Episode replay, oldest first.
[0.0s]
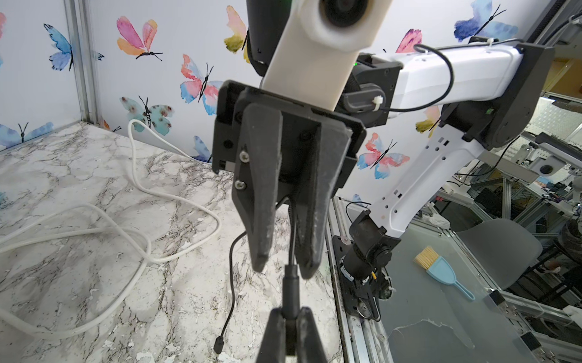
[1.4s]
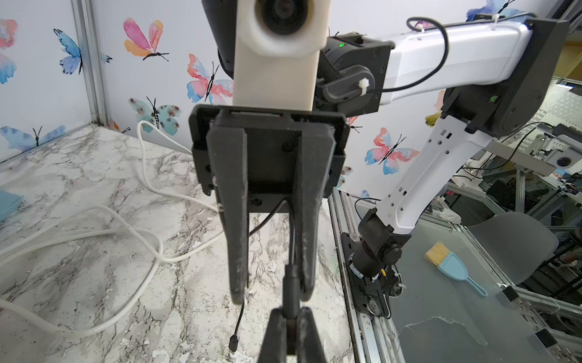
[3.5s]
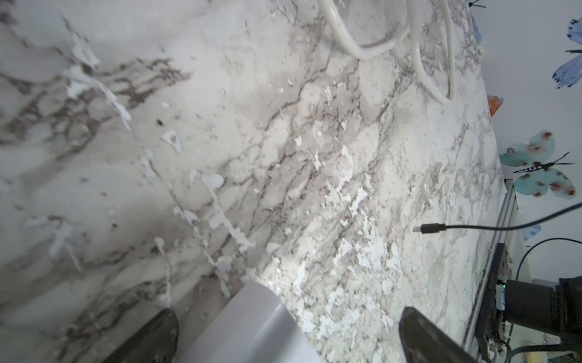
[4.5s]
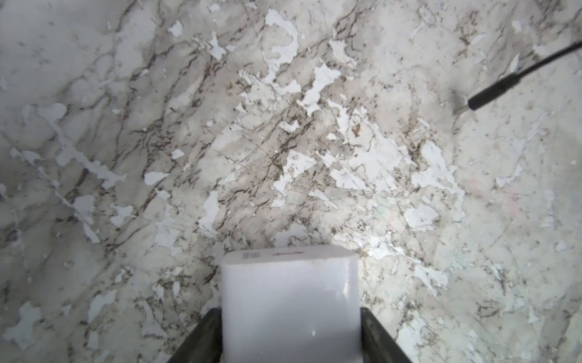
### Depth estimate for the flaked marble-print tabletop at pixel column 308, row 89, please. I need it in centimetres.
11.5 cm.

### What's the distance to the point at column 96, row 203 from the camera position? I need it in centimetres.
9.3 cm.

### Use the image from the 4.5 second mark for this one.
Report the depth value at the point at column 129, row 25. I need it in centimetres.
10.3 cm.

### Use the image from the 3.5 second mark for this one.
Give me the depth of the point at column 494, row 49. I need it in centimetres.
48.9 cm.

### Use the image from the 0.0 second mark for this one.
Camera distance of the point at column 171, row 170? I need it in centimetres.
58.7 cm.

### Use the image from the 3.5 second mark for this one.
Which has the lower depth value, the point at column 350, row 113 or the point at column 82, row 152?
The point at column 82, row 152.

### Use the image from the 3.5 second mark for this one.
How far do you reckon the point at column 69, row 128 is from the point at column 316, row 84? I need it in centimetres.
13.9 cm.

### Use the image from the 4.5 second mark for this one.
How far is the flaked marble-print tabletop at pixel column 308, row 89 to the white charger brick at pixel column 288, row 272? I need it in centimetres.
8.3 cm.

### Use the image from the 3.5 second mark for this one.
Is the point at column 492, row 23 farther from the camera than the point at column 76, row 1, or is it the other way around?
The point at column 492, row 23.

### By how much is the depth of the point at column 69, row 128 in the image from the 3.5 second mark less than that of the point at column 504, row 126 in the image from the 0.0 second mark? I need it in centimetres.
23.6 cm.

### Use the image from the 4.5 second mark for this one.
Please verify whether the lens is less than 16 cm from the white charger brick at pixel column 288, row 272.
Yes.

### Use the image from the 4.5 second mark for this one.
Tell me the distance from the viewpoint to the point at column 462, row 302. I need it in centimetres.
11.7 cm.

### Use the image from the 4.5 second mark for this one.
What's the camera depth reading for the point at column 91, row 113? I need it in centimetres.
9.6 cm.

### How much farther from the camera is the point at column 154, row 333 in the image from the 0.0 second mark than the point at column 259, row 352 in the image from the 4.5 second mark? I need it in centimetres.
22.7 cm.

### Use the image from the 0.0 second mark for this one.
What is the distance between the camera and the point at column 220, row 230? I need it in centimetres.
48.9 cm.

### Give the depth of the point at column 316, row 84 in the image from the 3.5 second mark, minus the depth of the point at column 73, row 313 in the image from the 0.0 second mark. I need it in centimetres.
-11.8 cm.

